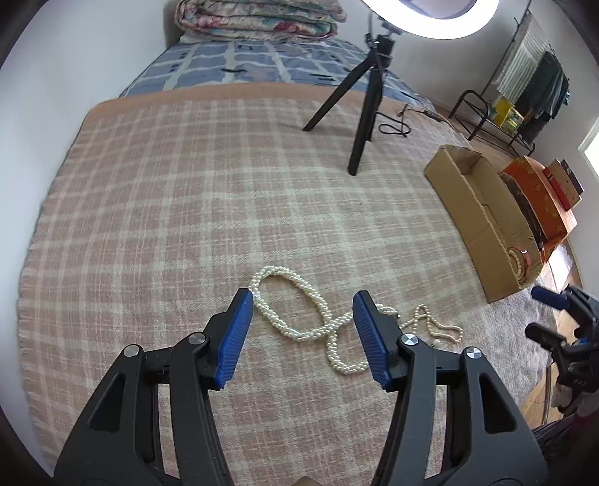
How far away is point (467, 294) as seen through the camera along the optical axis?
244 millimetres

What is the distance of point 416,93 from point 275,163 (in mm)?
770

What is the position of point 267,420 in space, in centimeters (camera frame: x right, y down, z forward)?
(-2.8, 15.4, 14.6)

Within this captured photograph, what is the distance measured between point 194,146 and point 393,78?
0.897 m

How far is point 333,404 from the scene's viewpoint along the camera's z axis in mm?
162

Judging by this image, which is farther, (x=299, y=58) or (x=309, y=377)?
(x=299, y=58)

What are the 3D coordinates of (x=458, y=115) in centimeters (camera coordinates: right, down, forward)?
(155.6, -118.7, 164.8)

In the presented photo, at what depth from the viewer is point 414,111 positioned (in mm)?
513

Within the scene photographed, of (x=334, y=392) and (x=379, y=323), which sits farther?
(x=334, y=392)

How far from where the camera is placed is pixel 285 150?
310 mm

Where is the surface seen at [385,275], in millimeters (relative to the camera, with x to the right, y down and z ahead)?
(92, 43, 236)

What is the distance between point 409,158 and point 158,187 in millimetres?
401

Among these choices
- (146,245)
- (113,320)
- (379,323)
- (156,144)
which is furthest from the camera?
(156,144)

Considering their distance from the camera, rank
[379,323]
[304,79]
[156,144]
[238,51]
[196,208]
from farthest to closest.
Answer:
[238,51]
[304,79]
[156,144]
[196,208]
[379,323]

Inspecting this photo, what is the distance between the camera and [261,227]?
237 mm

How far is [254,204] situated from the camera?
0.822 ft

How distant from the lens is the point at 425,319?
21.8 cm

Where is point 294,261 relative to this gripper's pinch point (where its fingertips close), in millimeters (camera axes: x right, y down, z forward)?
(-5, -10, 95)

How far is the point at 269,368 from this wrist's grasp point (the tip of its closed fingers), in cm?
9.1

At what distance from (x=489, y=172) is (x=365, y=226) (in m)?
0.339

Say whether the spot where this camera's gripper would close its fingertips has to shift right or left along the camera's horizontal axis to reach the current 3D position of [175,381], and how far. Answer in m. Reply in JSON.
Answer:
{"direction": "left", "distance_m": 0.038}

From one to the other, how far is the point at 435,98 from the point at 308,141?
2.112 metres

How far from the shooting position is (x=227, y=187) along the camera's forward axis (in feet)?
0.836

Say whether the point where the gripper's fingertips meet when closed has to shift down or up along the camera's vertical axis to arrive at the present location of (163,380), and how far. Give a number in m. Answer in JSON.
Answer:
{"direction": "down", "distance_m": 0.018}

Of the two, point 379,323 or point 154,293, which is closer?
point 379,323

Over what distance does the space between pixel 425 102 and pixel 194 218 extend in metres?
0.840

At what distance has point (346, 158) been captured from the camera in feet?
1.084
